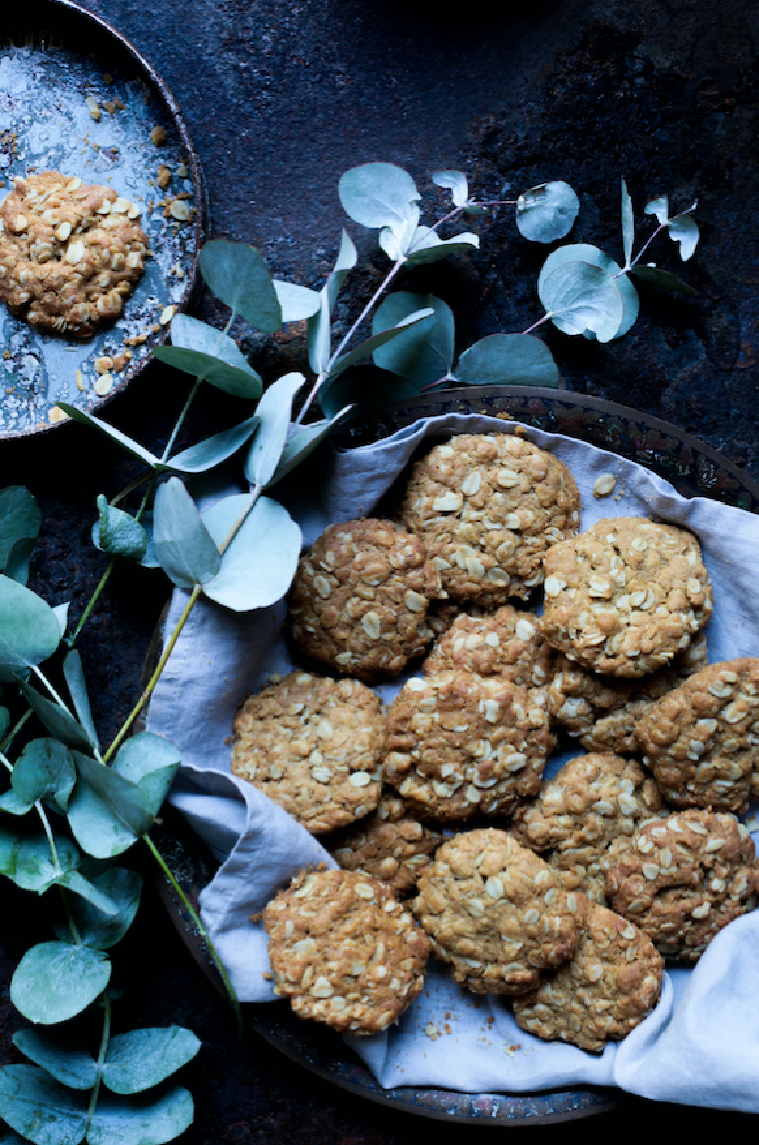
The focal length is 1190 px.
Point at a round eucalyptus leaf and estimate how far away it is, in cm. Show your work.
Location: (253, 553)
Edges: (249, 610), (260, 497)
Apparent span = √((260 − 249)² + (610 − 497)²) = 114 px
Physical span ≈ 4.5 cm
Depth = focal length × physical span / apparent span = 1190 × 4.5 / 114 = 47.0 cm
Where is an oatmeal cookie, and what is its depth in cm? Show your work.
Location: (491, 513)
Edges: (461, 434), (523, 597)
Apparent span = √((523 − 461)² + (597 − 434)²) = 174 px
Physical span ≈ 7.3 cm
Depth = focal length × physical span / apparent span = 1190 × 7.3 / 174 = 49.9 cm
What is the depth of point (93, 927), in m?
0.488
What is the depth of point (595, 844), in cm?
49.2
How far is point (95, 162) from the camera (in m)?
0.527
